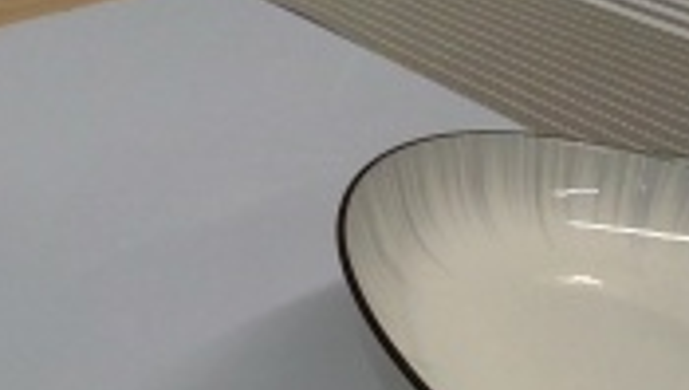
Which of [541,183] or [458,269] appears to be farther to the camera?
[541,183]

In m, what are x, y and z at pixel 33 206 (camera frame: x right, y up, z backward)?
(-0.116, -0.004, -0.308)

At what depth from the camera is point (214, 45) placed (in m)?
0.443

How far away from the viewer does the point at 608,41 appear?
47.8 cm

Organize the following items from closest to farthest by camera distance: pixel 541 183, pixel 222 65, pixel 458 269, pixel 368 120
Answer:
1. pixel 458 269
2. pixel 541 183
3. pixel 368 120
4. pixel 222 65

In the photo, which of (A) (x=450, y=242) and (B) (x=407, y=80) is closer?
(A) (x=450, y=242)

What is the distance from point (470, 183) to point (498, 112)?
0.140 m

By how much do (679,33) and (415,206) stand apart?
0.309 metres

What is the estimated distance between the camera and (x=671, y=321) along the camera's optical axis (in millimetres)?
278

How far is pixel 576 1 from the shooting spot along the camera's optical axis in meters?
0.524

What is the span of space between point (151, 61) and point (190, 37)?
1.39 inches

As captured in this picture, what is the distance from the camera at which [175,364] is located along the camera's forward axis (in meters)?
0.246

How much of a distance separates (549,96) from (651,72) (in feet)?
0.216

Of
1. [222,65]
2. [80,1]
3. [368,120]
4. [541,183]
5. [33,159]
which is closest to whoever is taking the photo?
[541,183]

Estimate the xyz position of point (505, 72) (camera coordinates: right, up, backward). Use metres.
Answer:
(0.077, 0.059, -0.435)

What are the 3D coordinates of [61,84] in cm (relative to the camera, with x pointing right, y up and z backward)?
(-13.3, 5.2, -39.1)

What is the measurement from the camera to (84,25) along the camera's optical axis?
0.451 metres

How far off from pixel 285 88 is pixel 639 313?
19.5cm

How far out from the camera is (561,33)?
1.589 feet

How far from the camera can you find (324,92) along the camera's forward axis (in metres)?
0.406

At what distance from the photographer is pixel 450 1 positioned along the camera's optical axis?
512 mm

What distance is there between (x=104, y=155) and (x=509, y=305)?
175 mm

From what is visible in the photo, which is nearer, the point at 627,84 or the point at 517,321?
the point at 517,321
